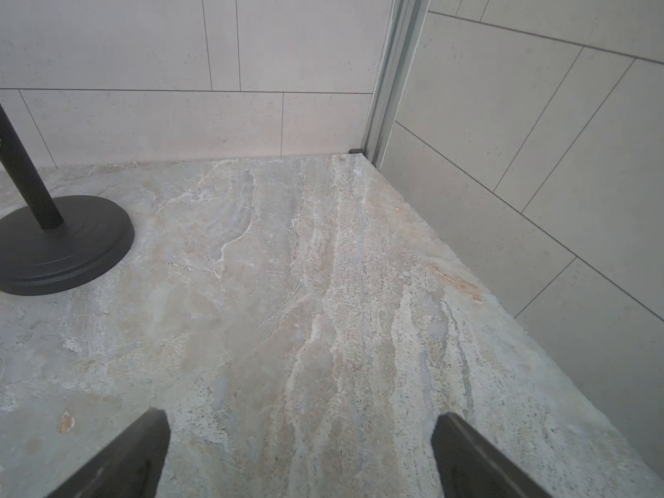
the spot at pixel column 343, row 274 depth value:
269 mm
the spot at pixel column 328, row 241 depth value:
301 mm
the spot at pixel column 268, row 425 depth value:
166 mm
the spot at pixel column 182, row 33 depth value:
311 mm
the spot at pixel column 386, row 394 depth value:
195 mm
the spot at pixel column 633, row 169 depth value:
227 mm
